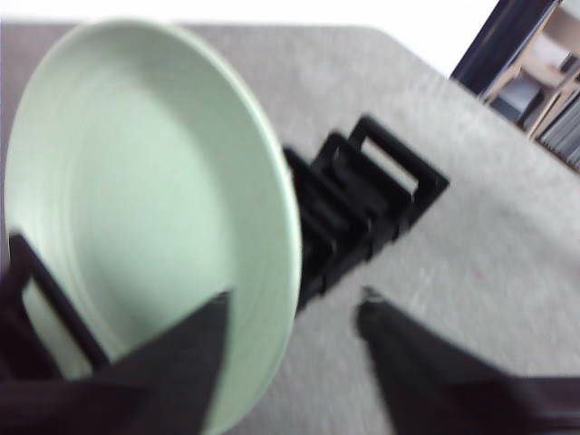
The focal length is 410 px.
The green plate @ (x=148, y=185): left or right of the hand?
left
Distance the end effector must still advance to draw level with the green plate @ (x=148, y=185) in cm?
9.5 cm forward.
How far above or below the gripper's pointing line does the green plate @ (x=148, y=185) sit in the in-hand camera in cm?
A correction of 1.2 cm up.
